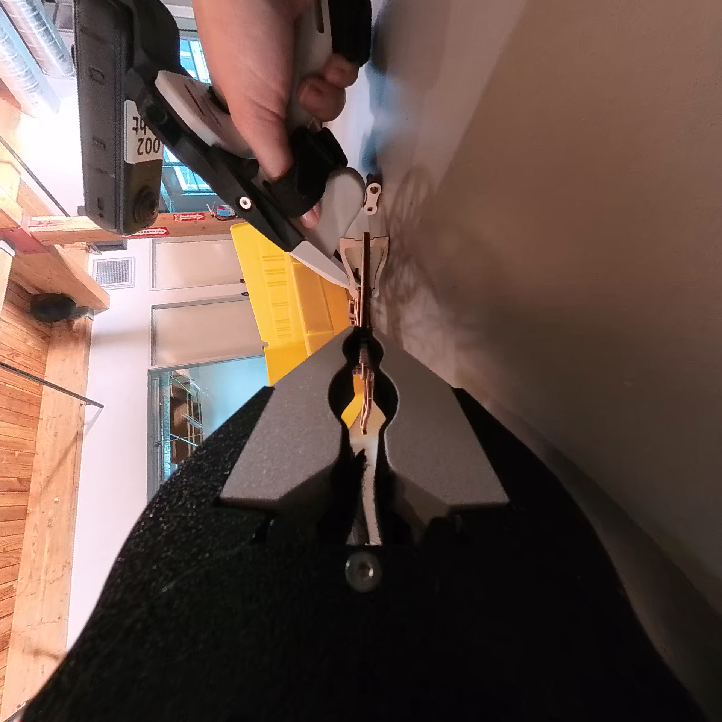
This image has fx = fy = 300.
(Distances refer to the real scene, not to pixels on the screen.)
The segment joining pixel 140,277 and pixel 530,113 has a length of 5.425 metres.
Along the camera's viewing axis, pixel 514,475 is 0.070 metres out.
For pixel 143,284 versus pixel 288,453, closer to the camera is pixel 288,453.
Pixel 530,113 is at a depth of 0.079 metres.
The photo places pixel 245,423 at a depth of 0.083 metres.
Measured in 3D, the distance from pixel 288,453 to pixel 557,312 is 0.079 metres.
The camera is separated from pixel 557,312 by 0.081 metres.
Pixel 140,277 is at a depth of 4.320 metres.
